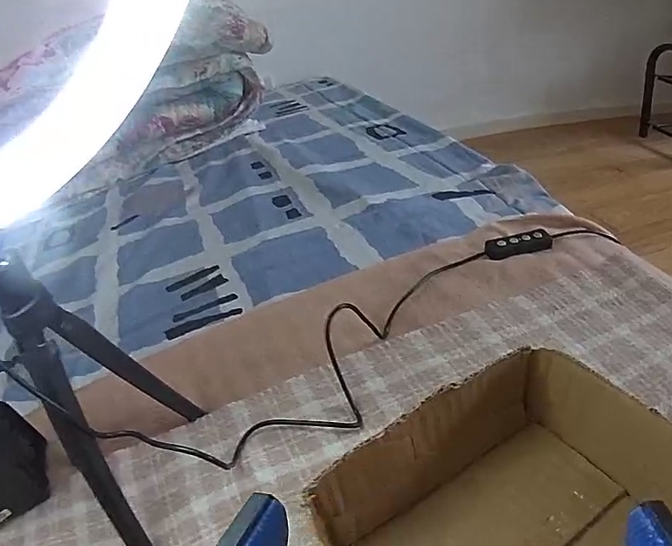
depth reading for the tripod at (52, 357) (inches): 10
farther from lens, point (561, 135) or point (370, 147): point (561, 135)
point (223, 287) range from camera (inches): 21
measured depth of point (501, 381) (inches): 11
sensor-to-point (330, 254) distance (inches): 22
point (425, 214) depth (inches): 24
